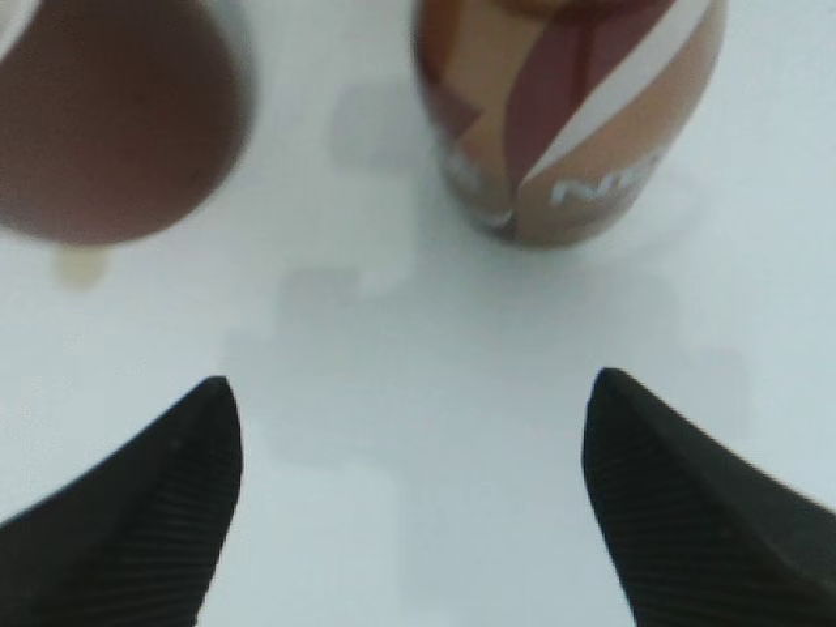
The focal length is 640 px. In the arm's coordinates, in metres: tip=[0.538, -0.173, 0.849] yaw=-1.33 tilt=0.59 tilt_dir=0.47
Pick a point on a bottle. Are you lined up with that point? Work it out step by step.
Bottle: pixel (602, 110)
Where the gripper would land: (444, 411)
Offset right in the image ≈ 0.035 m
Offset up in the image ≈ 0.055 m
Image right, in the arm's axes = (cos(yaw), sin(yaw)) = (cos(-1.33), sin(-1.33)) = (0.238, -0.971)
Image up, in the arm's axes = (-sin(yaw), cos(yaw)) = (0.971, 0.238)
Move = offset right · image right + offset up · image up = 0.035 · (0.238, -0.971) + 0.055 · (0.971, 0.238) = (0.062, -0.021) m
Target = tip + move = (0.538, -0.173) + (0.062, -0.021) = (0.600, -0.194) m
Length of the move = √(0.062² + (-0.021)²) = 0.065 m
Lined up (within 0.02 m)? 0.065 ≥ 0.02, so no
